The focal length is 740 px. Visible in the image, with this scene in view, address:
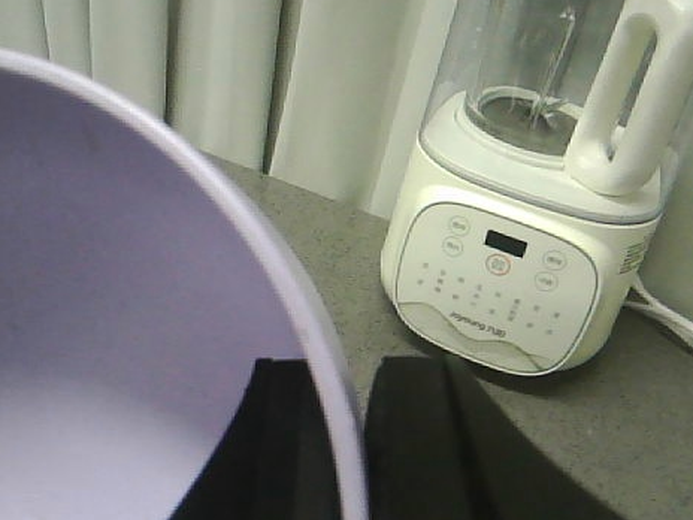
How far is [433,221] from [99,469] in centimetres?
42.5

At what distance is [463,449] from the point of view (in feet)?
0.295

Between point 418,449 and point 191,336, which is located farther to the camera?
point 191,336

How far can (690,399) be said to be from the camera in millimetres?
643

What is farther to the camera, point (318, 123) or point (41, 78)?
point (318, 123)

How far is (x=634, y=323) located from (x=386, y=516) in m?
0.696

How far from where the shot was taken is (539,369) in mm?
586

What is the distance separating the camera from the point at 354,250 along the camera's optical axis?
2.434 feet

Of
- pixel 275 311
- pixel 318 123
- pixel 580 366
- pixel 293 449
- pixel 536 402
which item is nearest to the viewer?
pixel 293 449

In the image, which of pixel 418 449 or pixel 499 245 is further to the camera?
pixel 499 245

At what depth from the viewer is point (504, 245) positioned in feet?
1.794

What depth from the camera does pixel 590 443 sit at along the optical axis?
58.0 cm

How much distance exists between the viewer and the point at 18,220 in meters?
0.145

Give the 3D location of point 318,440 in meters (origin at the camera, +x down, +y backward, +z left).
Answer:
(0.021, -0.089, 0.003)

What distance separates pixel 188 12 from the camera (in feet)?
2.640

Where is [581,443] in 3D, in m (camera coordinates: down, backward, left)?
(0.140, -0.579, -0.181)

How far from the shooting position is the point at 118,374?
16.0cm

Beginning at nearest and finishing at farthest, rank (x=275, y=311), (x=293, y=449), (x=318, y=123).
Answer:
(x=293, y=449)
(x=275, y=311)
(x=318, y=123)

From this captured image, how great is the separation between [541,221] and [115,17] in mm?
539

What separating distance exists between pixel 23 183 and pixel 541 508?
0.357ft

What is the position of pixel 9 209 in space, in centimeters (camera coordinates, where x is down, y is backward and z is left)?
(-1.0, -14.4, 6.5)

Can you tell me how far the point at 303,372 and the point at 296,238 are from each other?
0.639m

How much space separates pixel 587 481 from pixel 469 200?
22.1cm
